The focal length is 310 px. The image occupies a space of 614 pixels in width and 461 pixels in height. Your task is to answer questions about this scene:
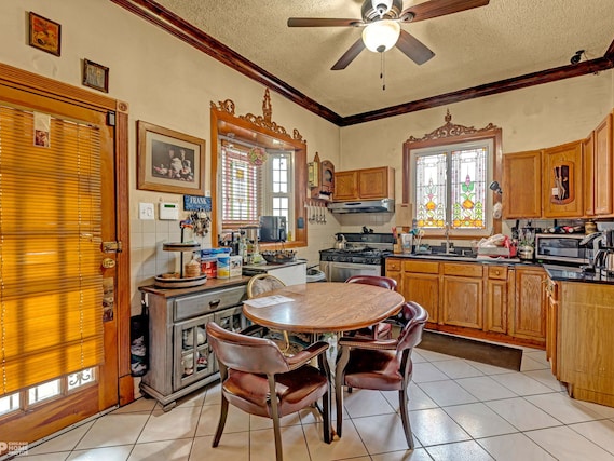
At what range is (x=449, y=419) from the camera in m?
2.09

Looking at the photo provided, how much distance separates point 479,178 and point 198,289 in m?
3.68

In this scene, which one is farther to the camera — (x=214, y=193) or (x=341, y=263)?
(x=341, y=263)

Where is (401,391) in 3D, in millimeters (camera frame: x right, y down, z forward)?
(548, 927, 1797)

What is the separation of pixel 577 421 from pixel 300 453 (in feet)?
6.06

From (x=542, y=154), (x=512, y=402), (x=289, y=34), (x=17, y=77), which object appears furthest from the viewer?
(x=542, y=154)

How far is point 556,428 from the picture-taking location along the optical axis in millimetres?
1986

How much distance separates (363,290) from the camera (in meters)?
2.46

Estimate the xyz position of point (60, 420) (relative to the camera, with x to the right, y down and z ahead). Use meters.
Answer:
(-1.57, 1.21, 2.01)

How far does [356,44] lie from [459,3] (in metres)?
0.75

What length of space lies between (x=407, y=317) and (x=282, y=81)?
10.0 feet

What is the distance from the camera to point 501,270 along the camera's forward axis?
3.38 metres

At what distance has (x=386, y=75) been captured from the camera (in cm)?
359

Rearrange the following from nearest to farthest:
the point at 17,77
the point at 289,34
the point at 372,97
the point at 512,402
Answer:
the point at 17,77 → the point at 512,402 → the point at 289,34 → the point at 372,97

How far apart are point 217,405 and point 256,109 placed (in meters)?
2.90

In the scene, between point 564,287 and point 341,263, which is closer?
point 564,287

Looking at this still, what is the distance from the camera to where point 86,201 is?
2.14 m

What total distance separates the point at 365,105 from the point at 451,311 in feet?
9.87

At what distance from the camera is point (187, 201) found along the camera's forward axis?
2.76m

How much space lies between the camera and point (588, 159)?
2.81 meters

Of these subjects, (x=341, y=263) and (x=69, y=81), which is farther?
(x=341, y=263)

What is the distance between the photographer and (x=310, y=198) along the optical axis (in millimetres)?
4402

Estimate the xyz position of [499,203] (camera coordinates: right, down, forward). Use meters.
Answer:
(2.36, -0.33, 3.82)
